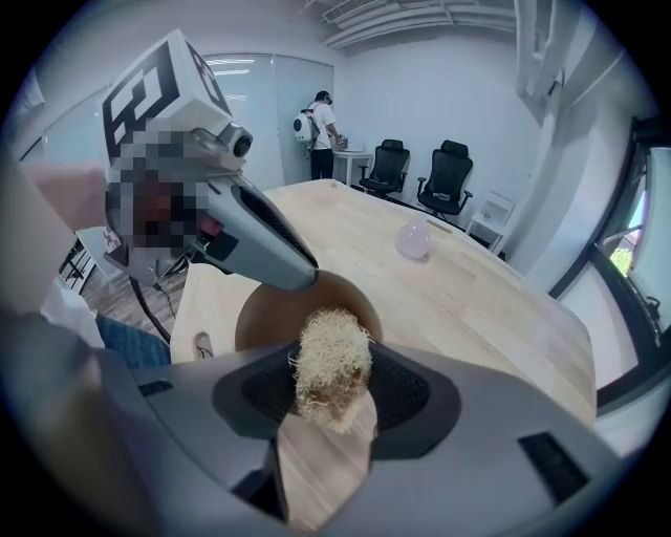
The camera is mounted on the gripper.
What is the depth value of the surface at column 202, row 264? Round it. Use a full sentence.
In this image, the depth of the surface at column 202, row 264 is roughly 32 centimeters.
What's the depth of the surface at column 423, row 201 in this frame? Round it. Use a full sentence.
The camera is separated from the surface at column 423, row 201 by 164 centimeters.
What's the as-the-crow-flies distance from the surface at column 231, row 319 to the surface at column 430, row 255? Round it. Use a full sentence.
Going straight from the surface at column 231, row 319 to the surface at column 430, row 255 covers 44 centimeters.
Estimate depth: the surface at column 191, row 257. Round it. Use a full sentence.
The surface at column 191, row 257 has a depth from the camera of 12 centimeters.
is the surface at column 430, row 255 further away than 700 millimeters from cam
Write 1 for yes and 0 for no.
0
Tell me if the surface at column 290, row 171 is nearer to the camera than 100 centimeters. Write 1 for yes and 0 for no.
0
